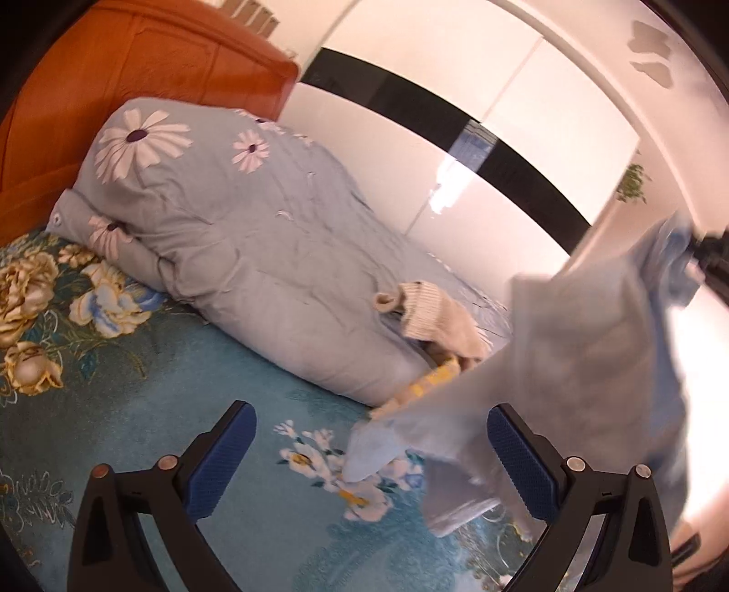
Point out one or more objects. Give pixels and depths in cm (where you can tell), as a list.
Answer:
- blue shirt [592, 346]
- puffy blue daisy quilt [255, 255]
- bed [136, 410]: 23.8 cm

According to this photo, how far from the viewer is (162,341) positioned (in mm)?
330

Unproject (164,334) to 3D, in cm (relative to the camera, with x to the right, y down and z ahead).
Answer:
(-30.5, 2.4, 34.0)

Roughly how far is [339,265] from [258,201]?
0.281m

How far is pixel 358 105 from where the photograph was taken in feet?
3.983

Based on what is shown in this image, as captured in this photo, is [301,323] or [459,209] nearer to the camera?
[301,323]

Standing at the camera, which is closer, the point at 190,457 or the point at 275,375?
the point at 190,457

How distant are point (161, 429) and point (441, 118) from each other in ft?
5.587

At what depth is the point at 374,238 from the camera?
1.093 meters

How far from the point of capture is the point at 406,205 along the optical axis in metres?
1.517

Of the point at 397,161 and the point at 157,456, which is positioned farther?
the point at 397,161

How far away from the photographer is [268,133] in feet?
2.209

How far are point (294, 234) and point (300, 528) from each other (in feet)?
2.279

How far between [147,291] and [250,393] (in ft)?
0.861

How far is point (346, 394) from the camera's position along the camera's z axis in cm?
43.4

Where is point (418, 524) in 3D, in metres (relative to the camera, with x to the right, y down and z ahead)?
(0.072, 0.292, 0.315)

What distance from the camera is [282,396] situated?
15.35 inches

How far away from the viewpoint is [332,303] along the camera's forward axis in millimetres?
582
